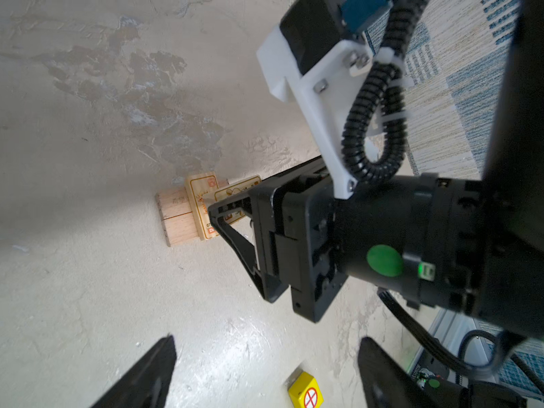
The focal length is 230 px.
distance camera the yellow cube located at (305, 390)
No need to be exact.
Around 10in.

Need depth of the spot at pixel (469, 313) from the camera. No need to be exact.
Roughly 4in from the viewpoint.

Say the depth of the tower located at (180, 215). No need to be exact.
The depth is 9in.

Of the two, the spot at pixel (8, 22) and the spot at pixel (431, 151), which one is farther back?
It would be the spot at pixel (431, 151).

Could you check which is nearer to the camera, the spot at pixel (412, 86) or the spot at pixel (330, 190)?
I'd say the spot at pixel (330, 190).

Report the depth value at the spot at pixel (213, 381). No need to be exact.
It's roughly 9in from the lens.

